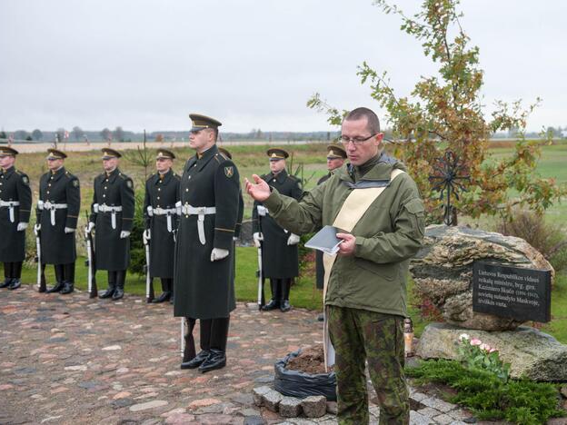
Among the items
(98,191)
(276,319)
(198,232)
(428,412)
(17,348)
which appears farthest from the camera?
(98,191)

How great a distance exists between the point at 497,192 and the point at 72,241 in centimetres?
647

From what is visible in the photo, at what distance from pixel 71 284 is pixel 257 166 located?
20012mm

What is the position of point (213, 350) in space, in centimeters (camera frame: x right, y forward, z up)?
(-66, 628, -130)

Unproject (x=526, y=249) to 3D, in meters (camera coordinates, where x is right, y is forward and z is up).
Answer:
(2.16, 5.95, -0.33)

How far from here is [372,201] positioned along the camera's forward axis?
12.5 feet

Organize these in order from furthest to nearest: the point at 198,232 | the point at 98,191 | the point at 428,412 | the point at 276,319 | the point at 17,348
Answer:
the point at 98,191 → the point at 276,319 → the point at 17,348 → the point at 198,232 → the point at 428,412

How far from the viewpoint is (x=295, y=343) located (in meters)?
7.27

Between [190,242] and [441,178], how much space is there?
114 inches

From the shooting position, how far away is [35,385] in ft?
19.6

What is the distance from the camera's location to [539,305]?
5.44 metres

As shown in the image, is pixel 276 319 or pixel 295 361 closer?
pixel 295 361

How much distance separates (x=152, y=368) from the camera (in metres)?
6.37

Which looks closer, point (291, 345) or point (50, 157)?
point (291, 345)

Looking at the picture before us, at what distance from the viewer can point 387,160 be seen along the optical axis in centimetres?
394

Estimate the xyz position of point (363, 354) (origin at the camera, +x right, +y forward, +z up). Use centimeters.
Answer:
(48, 401, -85)

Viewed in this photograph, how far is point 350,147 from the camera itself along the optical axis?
3.84 meters

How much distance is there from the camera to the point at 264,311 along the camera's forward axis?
9.07 m

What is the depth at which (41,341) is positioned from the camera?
752 centimetres

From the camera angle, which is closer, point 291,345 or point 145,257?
point 291,345

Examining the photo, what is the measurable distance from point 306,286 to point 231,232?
5.05 m

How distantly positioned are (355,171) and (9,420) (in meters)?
3.29

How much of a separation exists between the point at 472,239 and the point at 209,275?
94.6 inches
